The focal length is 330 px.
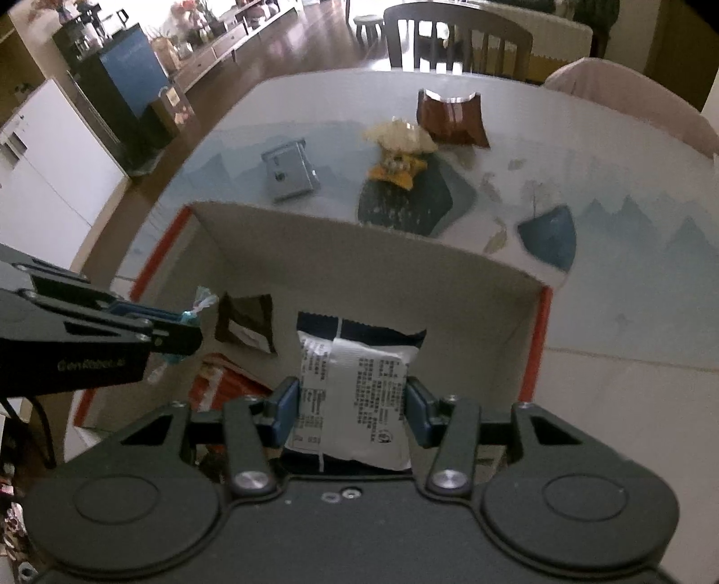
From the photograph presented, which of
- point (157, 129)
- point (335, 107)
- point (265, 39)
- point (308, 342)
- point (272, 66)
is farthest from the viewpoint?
point (265, 39)

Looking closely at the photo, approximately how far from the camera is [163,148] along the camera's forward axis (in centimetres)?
181.3

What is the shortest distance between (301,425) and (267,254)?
0.181 m

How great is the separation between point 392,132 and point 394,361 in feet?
0.992

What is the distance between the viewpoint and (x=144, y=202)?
1.589m

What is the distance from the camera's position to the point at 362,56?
2.046 metres

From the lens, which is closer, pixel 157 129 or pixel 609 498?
pixel 609 498

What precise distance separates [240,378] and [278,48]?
3292mm

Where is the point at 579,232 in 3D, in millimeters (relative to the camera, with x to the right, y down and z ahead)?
(249, -81, 302)

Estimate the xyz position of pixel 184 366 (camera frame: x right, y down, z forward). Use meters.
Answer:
(-0.165, 0.059, 0.292)

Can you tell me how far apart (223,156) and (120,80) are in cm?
185.0

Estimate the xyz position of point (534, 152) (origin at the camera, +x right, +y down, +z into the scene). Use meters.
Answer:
(0.237, -0.202, 0.359)

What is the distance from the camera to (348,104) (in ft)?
1.473

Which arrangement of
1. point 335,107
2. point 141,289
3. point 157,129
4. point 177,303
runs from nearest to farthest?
point 141,289 < point 177,303 < point 335,107 < point 157,129

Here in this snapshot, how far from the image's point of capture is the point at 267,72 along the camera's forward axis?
2.122m

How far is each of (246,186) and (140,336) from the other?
1.103 feet

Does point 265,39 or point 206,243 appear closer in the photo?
point 206,243

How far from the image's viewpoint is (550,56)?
1.199 metres

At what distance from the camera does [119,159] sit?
1.574 meters

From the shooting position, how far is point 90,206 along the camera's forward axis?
1.437 meters

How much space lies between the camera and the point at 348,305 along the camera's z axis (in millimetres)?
300

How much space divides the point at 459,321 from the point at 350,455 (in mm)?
159

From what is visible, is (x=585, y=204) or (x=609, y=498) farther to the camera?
(x=585, y=204)
